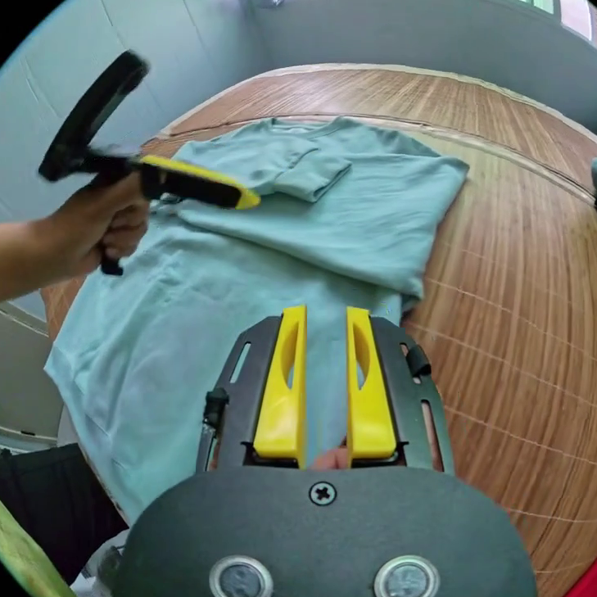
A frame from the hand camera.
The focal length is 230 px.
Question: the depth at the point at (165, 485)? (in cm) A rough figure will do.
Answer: About 16 cm.

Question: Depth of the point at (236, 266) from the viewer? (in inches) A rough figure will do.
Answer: About 11 in.

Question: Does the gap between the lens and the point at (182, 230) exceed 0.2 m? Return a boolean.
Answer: True

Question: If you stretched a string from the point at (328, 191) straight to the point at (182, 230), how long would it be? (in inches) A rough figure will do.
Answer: About 9 in.

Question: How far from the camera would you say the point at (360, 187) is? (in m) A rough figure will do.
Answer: About 0.28 m.

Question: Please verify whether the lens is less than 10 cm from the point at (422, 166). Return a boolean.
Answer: False

